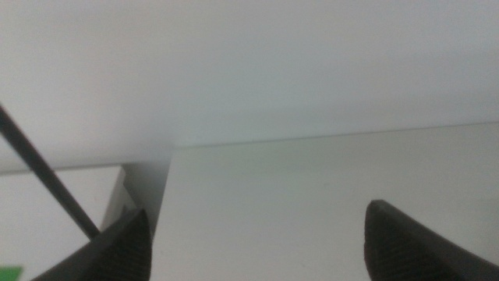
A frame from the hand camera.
| L/R of the thin dark rod seen at (47, 179) w.r.t. gripper | left |
| the thin dark rod seen at (47, 179) forward offset from the gripper tips along the approach axis (cm) | 29.5 |
